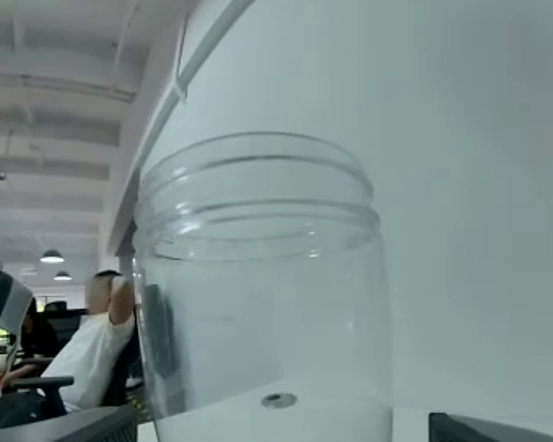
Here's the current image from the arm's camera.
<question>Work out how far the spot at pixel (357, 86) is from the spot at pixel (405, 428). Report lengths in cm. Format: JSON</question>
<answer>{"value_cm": 59.2}</answer>
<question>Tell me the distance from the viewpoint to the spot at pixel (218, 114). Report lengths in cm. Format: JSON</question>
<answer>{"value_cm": 92.5}</answer>
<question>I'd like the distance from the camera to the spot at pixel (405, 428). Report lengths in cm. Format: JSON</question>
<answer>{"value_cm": 23.1}</answer>
